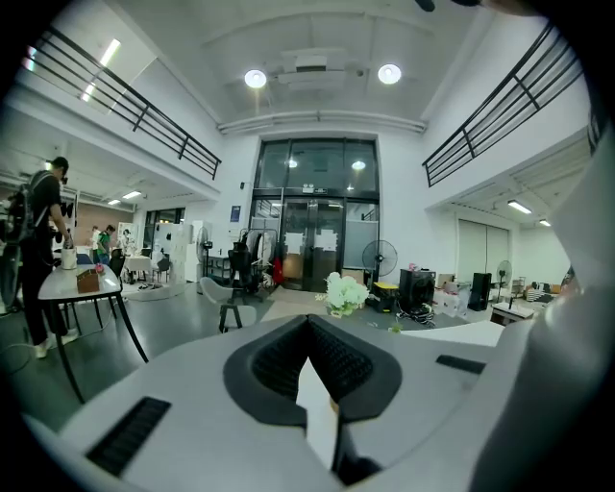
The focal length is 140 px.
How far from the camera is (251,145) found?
421.0cm

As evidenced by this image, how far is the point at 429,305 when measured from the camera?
2.332 meters

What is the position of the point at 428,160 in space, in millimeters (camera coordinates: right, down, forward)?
(3550, -2447, 3193)

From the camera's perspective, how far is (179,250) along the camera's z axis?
12.379 ft

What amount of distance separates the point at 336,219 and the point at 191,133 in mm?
4943

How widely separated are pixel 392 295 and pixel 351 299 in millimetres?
2823

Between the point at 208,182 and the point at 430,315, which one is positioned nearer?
the point at 430,315

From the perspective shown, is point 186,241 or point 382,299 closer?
point 382,299

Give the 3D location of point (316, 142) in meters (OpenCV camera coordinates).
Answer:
(0.343, -3.426, 4.328)

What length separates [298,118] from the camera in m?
3.744

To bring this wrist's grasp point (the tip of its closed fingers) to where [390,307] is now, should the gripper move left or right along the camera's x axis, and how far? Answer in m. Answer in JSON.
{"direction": "right", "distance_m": 1.798}

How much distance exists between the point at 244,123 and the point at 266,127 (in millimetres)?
765

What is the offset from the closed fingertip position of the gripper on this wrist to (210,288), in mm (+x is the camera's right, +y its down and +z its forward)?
(-938, 379, 1139)

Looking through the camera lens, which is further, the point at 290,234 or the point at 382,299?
the point at 290,234

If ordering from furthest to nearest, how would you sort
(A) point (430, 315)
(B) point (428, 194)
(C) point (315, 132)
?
(C) point (315, 132) > (B) point (428, 194) > (A) point (430, 315)

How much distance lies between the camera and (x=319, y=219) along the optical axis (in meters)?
4.140

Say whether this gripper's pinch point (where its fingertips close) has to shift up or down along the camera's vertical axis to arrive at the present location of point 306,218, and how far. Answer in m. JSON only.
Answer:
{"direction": "up", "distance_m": 0.807}

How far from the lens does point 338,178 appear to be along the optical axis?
163.94 inches

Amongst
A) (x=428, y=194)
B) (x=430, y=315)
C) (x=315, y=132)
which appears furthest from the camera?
(x=315, y=132)

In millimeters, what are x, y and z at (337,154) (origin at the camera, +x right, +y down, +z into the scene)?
(1007, -2911, 4219)

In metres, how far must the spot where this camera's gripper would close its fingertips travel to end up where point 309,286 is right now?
4.159

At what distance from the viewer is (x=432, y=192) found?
3080mm

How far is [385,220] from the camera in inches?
143.28

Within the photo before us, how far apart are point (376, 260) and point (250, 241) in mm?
3232

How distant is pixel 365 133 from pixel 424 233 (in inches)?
139.00

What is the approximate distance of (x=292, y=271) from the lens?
418.0cm

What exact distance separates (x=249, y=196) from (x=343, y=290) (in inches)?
178.06
